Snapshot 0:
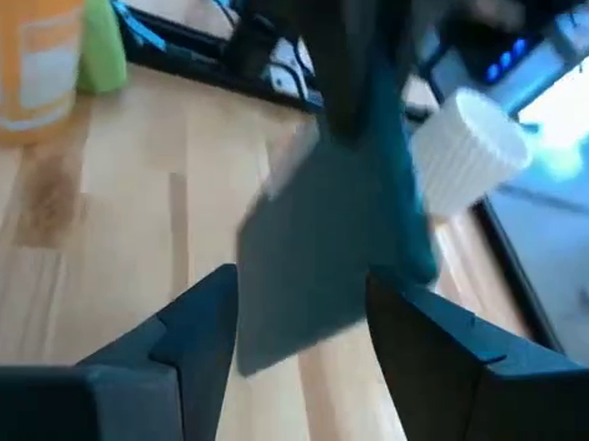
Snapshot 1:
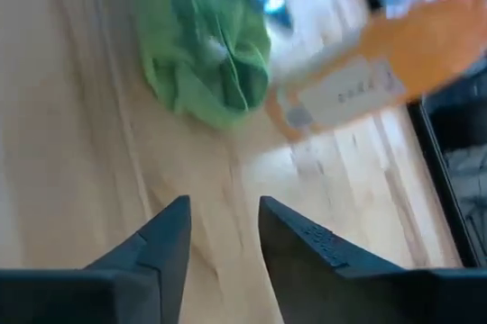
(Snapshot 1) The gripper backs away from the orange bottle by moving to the left.
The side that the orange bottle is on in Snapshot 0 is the left.
